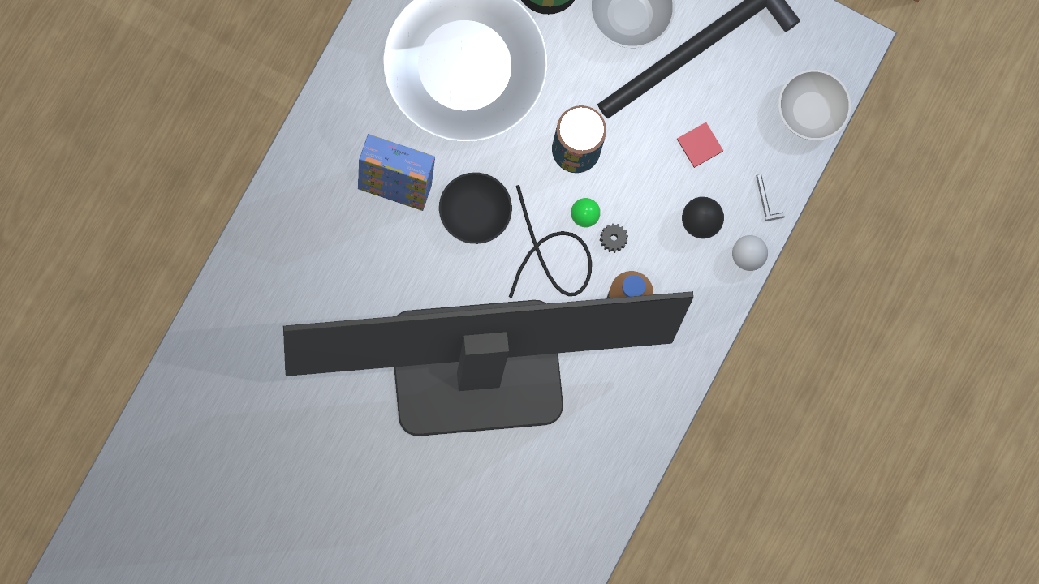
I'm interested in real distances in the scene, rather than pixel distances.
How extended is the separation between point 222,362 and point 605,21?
698 mm

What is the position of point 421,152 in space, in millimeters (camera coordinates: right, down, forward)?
(-128, -183, 5275)

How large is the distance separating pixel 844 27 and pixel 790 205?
0.262 metres

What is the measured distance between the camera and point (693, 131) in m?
5.476

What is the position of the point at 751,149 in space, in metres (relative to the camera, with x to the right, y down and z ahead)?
(0.314, -0.193, 5.481)

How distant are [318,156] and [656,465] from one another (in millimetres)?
616

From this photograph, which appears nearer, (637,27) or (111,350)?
(637,27)

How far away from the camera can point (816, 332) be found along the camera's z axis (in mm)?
6171

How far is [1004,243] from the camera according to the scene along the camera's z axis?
6.212 metres

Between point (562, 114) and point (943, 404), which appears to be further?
point (943, 404)

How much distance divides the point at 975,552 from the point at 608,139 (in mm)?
1047

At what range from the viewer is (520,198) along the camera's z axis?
5447 millimetres

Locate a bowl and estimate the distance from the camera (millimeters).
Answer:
(475, 208), 5443 millimeters

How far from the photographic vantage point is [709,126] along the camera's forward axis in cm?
547.8

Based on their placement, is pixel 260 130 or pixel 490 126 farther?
pixel 260 130

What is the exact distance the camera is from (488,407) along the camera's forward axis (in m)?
5.384

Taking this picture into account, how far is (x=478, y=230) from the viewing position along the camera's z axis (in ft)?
17.835

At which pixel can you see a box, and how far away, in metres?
(395, 172), 5.272 metres

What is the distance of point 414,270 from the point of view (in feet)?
17.802
